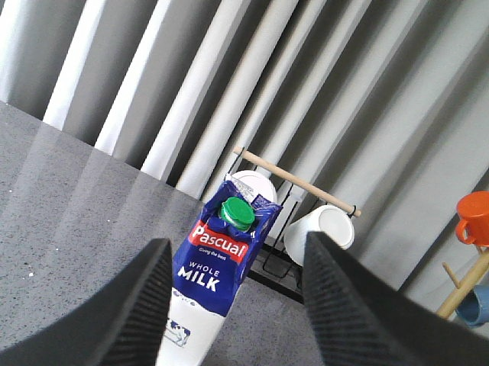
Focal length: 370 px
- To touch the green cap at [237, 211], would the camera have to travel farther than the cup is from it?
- no
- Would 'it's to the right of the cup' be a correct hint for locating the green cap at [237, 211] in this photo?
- no
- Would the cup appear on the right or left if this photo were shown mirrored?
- left
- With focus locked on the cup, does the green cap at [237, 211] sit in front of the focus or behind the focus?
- in front of the focus
